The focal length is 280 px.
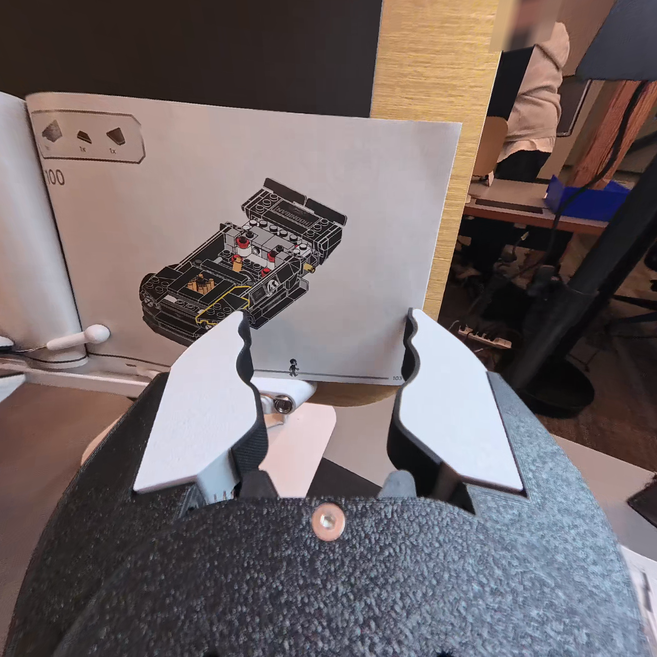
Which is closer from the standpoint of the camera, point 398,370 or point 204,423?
point 204,423

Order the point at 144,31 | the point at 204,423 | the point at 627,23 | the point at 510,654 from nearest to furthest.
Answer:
the point at 510,654
the point at 204,423
the point at 144,31
the point at 627,23

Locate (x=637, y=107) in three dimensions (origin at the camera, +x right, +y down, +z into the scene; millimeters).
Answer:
(1646, -1178, 1467)

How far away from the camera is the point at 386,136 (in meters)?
0.109

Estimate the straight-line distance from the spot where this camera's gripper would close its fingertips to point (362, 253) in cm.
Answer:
3.6

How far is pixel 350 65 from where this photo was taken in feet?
0.336

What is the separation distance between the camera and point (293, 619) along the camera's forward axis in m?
0.039

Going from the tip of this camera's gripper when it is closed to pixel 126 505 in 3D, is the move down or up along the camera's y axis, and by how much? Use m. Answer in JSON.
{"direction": "down", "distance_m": 0.044}

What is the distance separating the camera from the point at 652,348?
1.547 m

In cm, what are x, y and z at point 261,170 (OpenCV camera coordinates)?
(-2.8, -6.6, 11.5)

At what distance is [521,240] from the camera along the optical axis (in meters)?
1.144

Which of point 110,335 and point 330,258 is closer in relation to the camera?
point 330,258

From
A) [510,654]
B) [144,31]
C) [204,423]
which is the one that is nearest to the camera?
[510,654]

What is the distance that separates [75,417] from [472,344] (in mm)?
1592

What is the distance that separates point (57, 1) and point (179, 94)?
53mm

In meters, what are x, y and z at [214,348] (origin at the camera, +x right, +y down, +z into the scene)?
(-0.041, 0.007, 0.098)

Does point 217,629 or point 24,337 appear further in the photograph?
point 24,337

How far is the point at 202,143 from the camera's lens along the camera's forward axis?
11.3cm

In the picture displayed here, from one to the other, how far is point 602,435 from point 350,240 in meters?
1.550

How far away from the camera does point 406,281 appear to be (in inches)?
5.02

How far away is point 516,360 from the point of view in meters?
0.328

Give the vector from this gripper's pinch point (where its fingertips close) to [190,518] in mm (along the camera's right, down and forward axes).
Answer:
(-25, 43, -94)

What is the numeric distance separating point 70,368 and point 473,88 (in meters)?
0.235

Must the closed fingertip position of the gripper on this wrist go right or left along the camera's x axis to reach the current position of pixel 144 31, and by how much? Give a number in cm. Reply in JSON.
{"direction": "left", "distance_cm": 6.9}

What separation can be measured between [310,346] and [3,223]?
0.486 feet

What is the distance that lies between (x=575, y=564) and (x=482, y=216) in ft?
4.354

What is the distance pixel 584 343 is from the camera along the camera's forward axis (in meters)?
1.567
